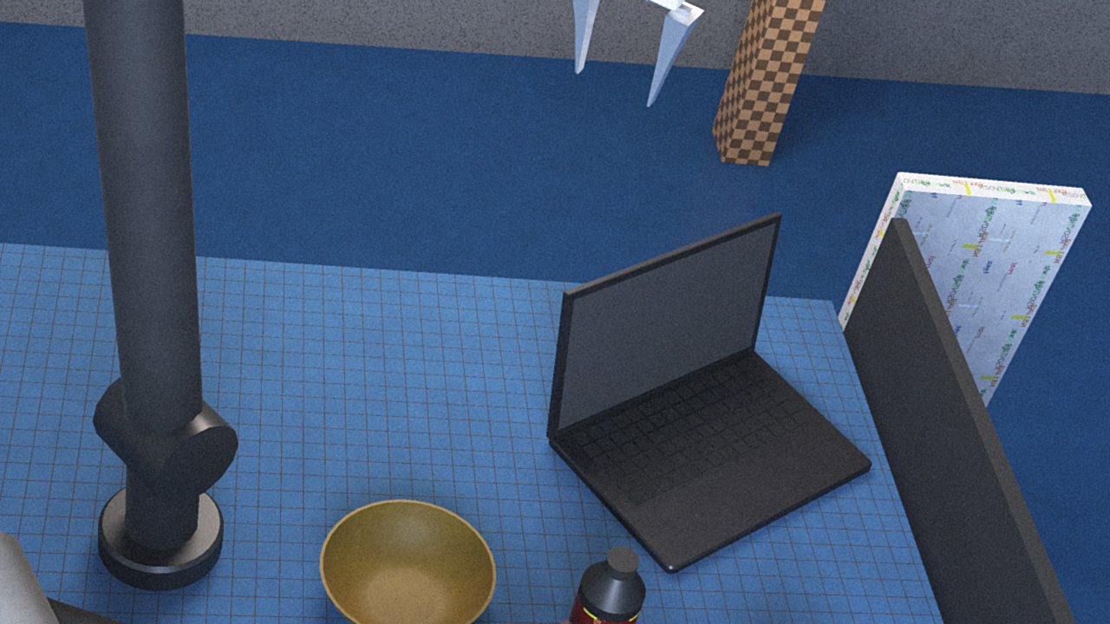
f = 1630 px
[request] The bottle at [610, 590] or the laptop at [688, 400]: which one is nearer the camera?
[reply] The bottle.
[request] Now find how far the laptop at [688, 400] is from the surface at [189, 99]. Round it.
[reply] Approx. 2.0 meters.
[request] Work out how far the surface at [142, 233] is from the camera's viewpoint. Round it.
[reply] Approx. 1.2 meters.
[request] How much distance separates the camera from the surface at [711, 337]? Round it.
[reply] Approx. 1.8 meters.
